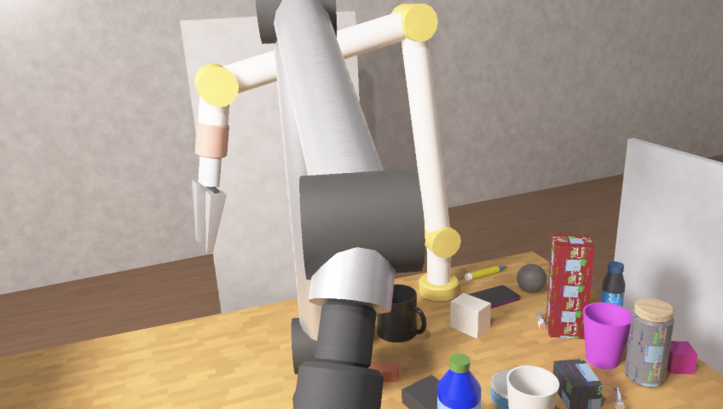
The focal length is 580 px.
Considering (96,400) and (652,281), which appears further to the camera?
(652,281)

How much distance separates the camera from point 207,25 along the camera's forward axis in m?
2.173

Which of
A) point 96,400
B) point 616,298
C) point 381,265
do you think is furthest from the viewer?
point 616,298

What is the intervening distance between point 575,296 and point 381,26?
63.9 centimetres

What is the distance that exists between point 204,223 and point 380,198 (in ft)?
2.520

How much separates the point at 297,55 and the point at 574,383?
0.702 meters

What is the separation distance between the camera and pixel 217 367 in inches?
44.40

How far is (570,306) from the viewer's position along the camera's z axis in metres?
1.144

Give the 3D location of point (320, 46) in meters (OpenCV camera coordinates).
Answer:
(-0.044, -0.170, 0.626)

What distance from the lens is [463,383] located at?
84.3 centimetres

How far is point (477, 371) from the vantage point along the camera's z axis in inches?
42.61

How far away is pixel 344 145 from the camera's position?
0.518m

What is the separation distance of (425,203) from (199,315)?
1.790m

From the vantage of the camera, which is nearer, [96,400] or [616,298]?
[96,400]

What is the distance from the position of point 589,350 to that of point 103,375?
3.012ft

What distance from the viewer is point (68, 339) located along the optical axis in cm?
258.3

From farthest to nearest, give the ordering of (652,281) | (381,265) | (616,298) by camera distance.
(652,281), (616,298), (381,265)

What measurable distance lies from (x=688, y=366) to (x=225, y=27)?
1854mm

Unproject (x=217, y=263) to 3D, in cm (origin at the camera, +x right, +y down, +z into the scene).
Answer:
(-60.9, 25.1, 247.5)

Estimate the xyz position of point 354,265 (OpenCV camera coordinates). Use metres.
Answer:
(-0.006, 0.047, 0.454)

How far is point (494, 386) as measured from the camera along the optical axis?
98.4 centimetres

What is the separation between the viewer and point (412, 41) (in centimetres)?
113.2

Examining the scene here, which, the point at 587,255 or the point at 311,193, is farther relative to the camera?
the point at 587,255
